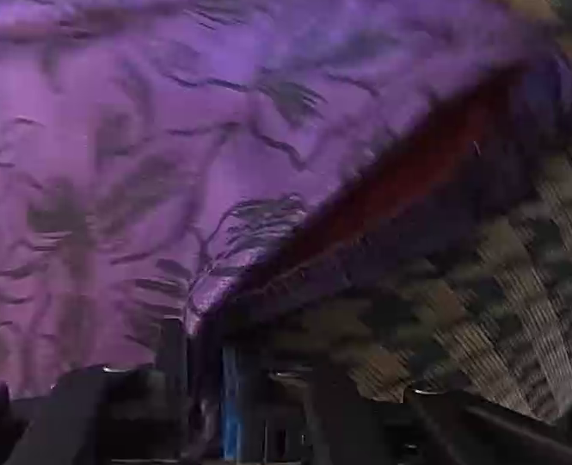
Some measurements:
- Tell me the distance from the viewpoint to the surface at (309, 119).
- Its depth is about 16.2cm.
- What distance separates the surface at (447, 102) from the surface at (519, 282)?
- About 6.7cm apart.
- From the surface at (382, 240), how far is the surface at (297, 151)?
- They're about 3.1cm apart.
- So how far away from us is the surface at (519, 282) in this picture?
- 18.2cm.
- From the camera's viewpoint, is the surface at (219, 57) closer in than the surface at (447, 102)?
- no
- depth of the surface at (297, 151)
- Roughly 16.0cm from the viewpoint.
